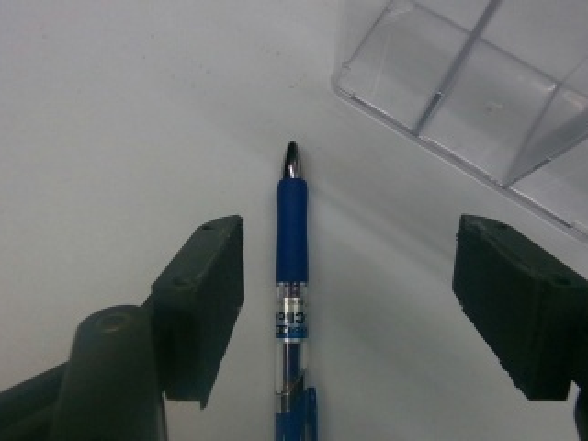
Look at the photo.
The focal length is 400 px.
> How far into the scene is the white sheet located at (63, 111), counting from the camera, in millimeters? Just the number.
172
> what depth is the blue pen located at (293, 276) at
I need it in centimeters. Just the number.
14.1
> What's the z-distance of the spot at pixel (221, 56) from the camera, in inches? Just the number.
6.9
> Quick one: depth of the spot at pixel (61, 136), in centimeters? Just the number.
16.9
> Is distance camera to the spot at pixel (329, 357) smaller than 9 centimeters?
Nope.
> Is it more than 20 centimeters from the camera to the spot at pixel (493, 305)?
Nope.
